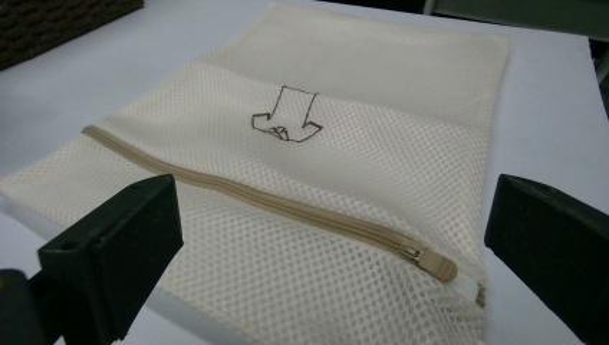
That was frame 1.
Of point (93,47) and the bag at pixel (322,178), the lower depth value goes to the bag at pixel (322,178).
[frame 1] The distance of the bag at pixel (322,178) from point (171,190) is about 13.7 cm.
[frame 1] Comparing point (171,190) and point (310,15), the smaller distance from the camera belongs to point (171,190).
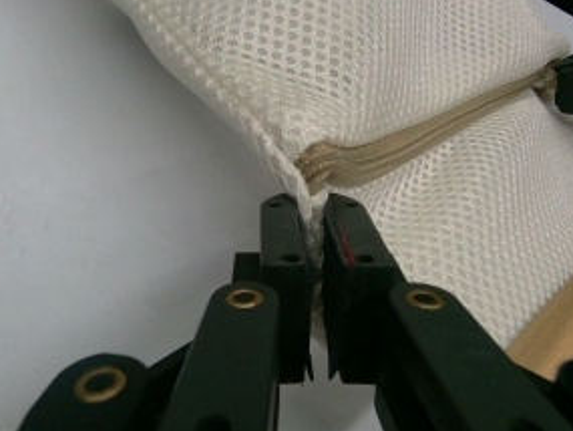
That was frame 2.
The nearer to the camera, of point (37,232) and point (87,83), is point (37,232).
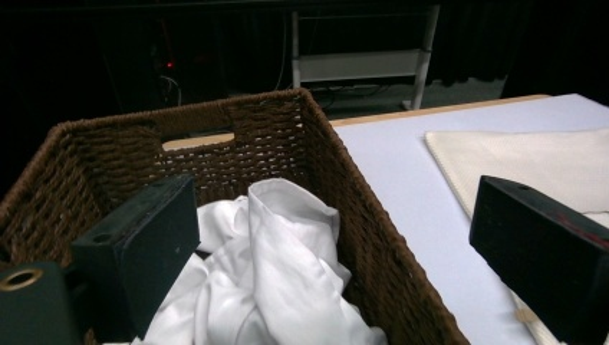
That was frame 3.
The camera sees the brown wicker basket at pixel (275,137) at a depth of 38.0 cm.
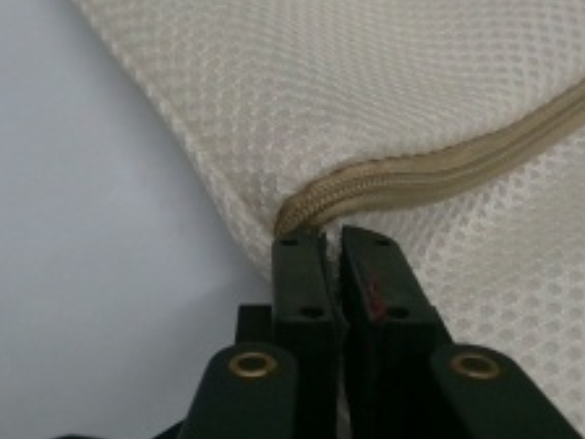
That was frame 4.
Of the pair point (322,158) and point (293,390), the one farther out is point (322,158).
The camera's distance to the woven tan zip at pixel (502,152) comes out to 13.6 cm.
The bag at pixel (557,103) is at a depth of 14.9 cm.
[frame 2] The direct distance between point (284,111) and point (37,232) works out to 8.8 cm.
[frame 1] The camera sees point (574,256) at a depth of 6.7 cm.
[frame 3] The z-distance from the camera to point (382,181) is 41.8 cm.
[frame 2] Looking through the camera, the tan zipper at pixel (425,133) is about 17.4 cm away.
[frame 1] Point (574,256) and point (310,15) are 40.1 cm apart.
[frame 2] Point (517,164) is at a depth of 19.1 cm.
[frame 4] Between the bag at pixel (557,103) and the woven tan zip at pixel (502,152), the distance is 2.7 cm.
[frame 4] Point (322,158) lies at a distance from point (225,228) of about 2.6 cm.
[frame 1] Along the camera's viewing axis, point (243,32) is 37.7 cm out.
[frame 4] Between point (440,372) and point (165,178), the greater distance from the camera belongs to point (165,178).
